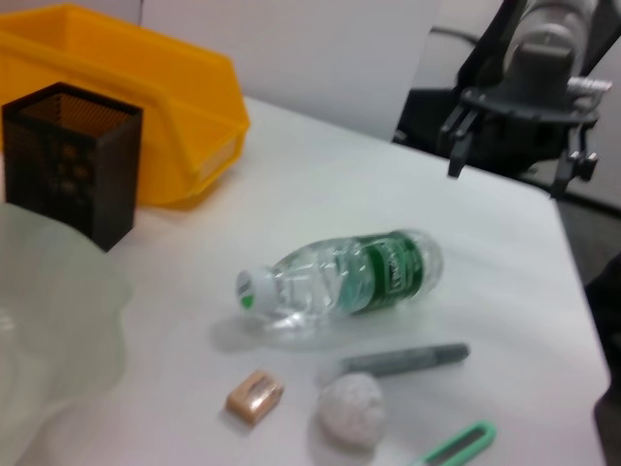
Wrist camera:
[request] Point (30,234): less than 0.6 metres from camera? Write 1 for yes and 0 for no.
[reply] 1
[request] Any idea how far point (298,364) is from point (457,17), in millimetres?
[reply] Approximately 2356 millimetres.
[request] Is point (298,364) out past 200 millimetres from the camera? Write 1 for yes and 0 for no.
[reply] 1
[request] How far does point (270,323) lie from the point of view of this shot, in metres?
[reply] I'd say 0.444 metres.
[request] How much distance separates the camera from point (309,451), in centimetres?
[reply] 35.3 centimetres, roughly.
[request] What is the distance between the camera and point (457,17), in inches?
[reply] About 96.7 inches.
